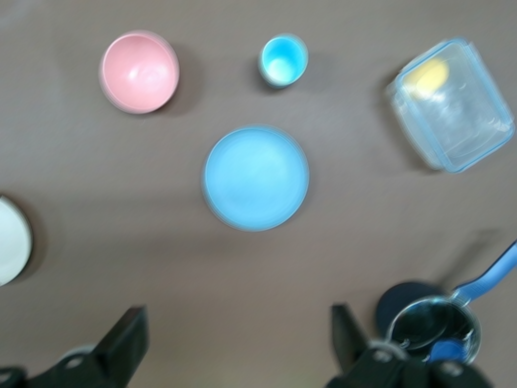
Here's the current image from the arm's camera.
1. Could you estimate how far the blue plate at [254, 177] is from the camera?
24.5 inches.
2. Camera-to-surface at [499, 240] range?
24.8 inches from the camera.
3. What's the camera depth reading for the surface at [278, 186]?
About 24.5 inches from the camera.
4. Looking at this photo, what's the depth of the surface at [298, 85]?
Its depth is about 23.6 inches.
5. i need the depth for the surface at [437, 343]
Looks like 23.6 inches.
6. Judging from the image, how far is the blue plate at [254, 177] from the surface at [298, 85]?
About 7.7 inches apart.
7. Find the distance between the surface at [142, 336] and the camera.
It's 5.7 inches away.
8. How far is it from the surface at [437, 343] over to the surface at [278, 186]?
roughly 17.1 inches
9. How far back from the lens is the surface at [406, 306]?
Close to 22.7 inches.
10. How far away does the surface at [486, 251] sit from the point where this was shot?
It's about 25.0 inches away.
